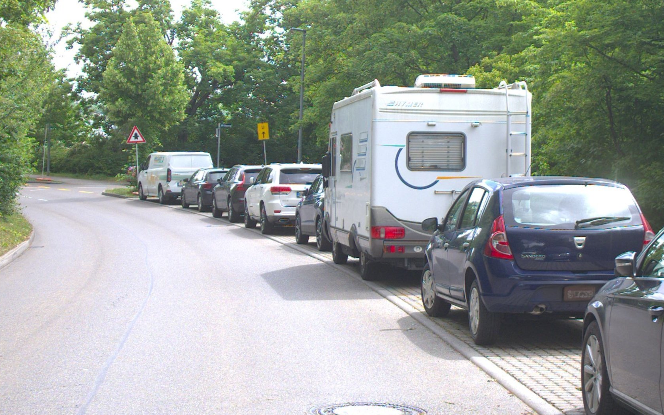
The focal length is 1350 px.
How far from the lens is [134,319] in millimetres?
15113

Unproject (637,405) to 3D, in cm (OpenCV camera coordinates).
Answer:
(166, 107, 736)

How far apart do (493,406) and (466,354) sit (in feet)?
9.84

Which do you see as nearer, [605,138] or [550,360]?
[550,360]

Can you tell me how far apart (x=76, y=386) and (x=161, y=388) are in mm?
649

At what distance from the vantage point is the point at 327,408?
9.23 metres

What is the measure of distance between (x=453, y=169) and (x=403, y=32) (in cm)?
2964

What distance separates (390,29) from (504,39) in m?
5.41

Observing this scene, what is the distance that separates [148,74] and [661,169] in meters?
36.5

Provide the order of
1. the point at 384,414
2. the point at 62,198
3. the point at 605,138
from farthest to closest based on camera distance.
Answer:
the point at 62,198
the point at 605,138
the point at 384,414

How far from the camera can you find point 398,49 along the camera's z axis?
42569 millimetres

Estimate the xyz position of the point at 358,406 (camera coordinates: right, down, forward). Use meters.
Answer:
(0.18, 1.35, 9.26)

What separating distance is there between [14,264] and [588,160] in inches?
443

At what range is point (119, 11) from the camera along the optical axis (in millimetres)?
74636

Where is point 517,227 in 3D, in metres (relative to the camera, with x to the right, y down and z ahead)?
(1.65, 0.18, 12.02)

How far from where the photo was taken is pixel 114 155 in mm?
75649

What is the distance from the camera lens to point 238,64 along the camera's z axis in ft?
248

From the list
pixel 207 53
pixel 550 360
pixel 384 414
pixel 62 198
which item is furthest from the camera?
pixel 207 53

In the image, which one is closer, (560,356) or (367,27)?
(560,356)

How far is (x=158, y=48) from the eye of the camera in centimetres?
5832

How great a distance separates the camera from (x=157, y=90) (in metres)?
58.1

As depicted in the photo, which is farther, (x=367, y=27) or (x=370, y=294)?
(x=367, y=27)

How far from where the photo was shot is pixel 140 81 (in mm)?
57837
